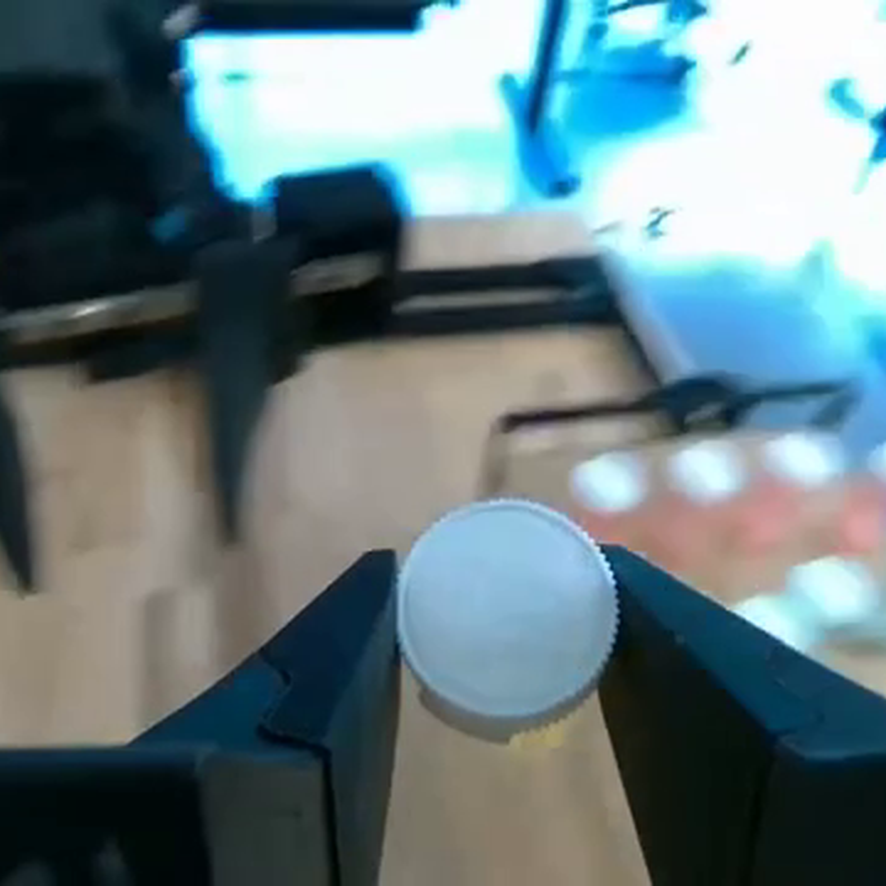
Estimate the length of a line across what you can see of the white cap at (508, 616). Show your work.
Actual span ≈ 2.5 cm
Opposite edges: (456, 510), (559, 717)
Apparent span = sqrt((559 - 456)^2 + (717 - 510)^2) = 231 px
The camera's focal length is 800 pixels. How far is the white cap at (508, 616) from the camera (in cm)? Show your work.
Distance = focal length * actual span / apparent span = 800 * 2.5 / 231 = 8.7 cm
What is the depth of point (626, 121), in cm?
292.0
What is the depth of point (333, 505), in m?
0.572
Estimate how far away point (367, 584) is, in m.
0.092
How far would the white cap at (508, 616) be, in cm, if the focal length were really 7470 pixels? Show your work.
Distance = focal length * actual span / apparent span = 7470 * 2.5 / 231 = 80.8 cm
